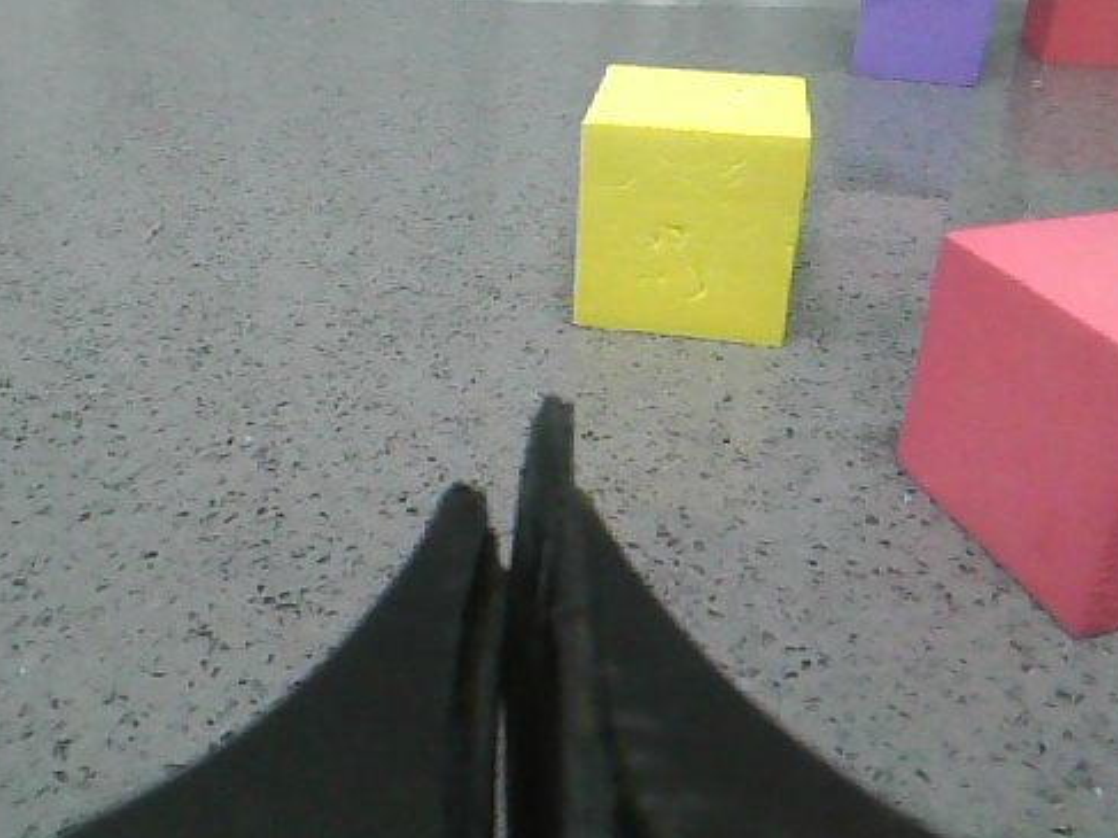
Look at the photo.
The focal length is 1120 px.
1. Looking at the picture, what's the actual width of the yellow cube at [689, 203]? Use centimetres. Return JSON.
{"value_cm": 6.1}
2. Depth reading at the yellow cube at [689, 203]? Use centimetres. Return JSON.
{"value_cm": 30.3}
